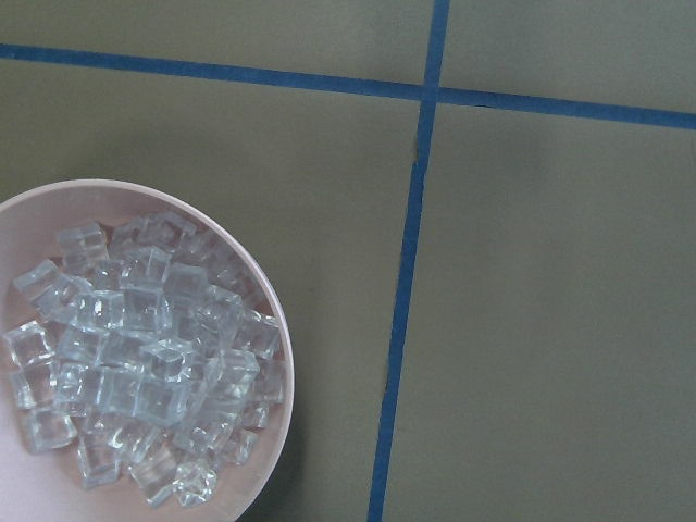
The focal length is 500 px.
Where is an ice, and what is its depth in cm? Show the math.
Location: (29, 343)
Edges: (10, 352), (48, 336)
Apparent span = sqrt((48 - 10)**2 + (352 - 336)**2) = 41 px
True span ~ 2.4 cm
Distance from the camera = focal length * true span / apparent span = 500 * 2.4 / 41 = 29.3 cm
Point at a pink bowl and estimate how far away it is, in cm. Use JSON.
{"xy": [39, 484], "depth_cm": 30.1}
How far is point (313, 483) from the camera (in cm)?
34.9
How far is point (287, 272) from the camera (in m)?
0.343
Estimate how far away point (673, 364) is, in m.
0.331
